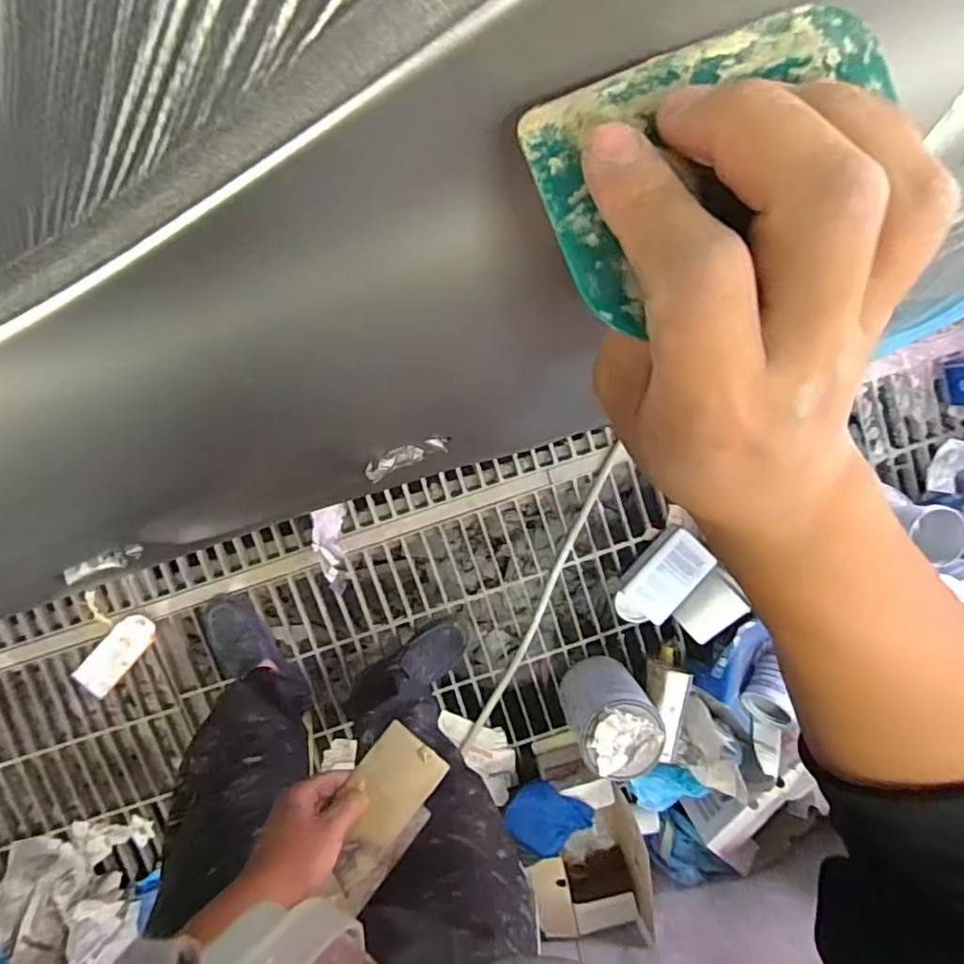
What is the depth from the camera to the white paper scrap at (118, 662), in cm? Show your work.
Opposite edges: (147, 617), (82, 692)
Real span across the line of sight ≈ 20.3 cm
Apparent span = √((147 − 82)² + (692 − 617)²) = 99 px
Focal length ≈ 590 px
Distance from the camera = focal length × real span / apparent span = 590 × 20.3 / 99 = 121.0 cm
